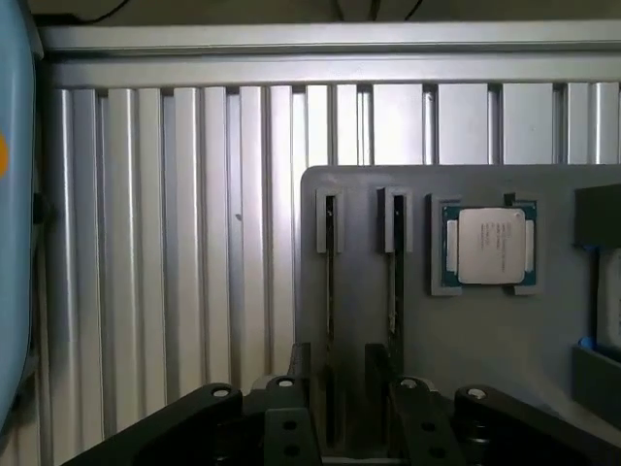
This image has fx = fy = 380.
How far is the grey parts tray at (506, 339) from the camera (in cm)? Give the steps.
Actual span ~ 17.3 cm
Edges: (299, 308), (590, 306)
Span in pixels = sqrt((590 - 299)**2 + (308 - 306)**2) = 291 px
Depth = focal length * actual span / span in pixels = 380 * 17.3 / 291 = 22.6 cm
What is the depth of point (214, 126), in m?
0.24
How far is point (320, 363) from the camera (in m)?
0.23
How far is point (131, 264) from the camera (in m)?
0.24
